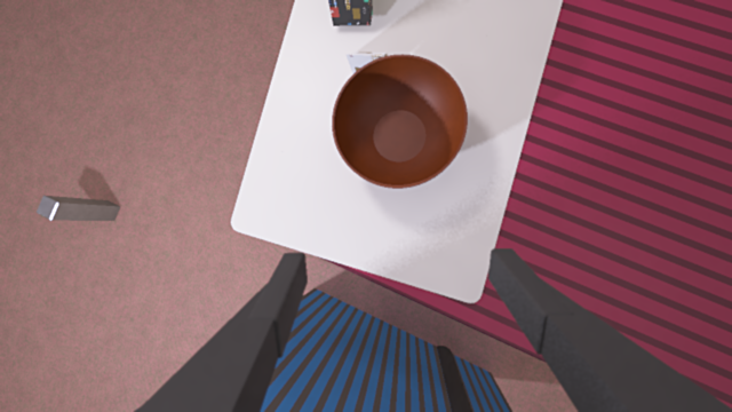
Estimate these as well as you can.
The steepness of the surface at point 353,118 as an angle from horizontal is 53°.
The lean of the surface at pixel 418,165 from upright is 49°.
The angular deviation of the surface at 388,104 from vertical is 53°.
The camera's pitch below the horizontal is 82°.
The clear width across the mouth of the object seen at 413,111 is 16.5 centimeters.
